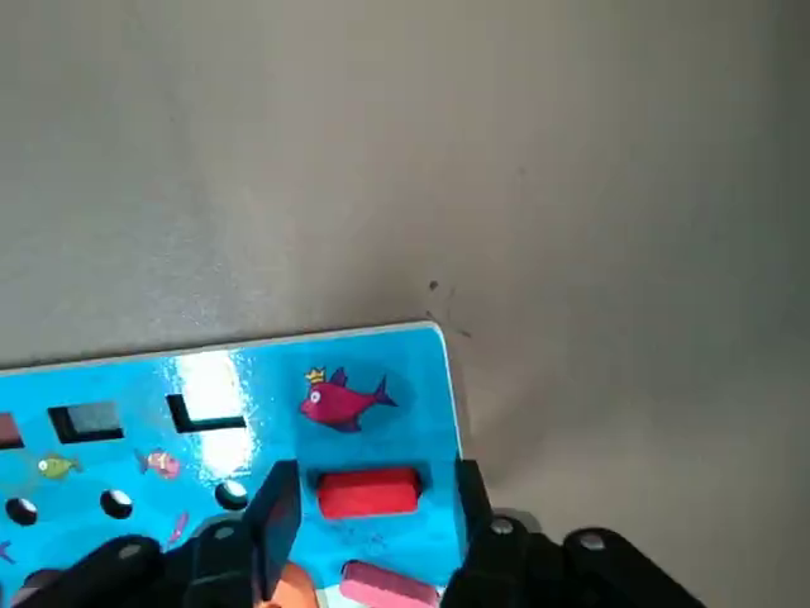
- What left-right and up-down translation of the end effector aligns it with the small red block near [381, 490], leaving depth alone? Report lengths in millimetres.
= 1 right, 5 down
